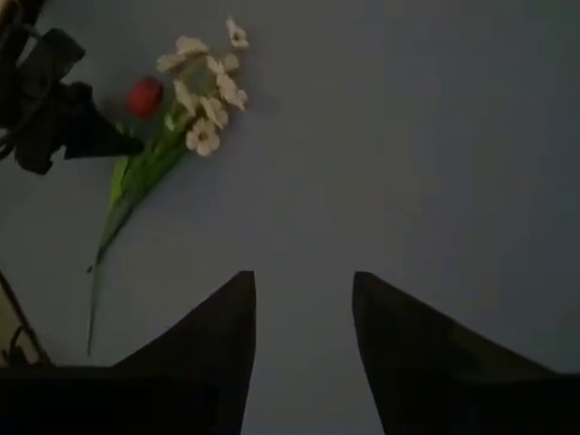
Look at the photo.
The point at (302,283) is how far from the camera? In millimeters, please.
The depth is 329 millimeters.
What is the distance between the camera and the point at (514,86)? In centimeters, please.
Depth: 27.4 centimeters.
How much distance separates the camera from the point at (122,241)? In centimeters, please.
43.8 centimeters, roughly.
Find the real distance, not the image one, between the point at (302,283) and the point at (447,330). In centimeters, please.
Roughly 25.9 centimeters.
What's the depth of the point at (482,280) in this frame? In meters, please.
About 0.268 meters from the camera.
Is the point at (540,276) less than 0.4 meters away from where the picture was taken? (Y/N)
Y
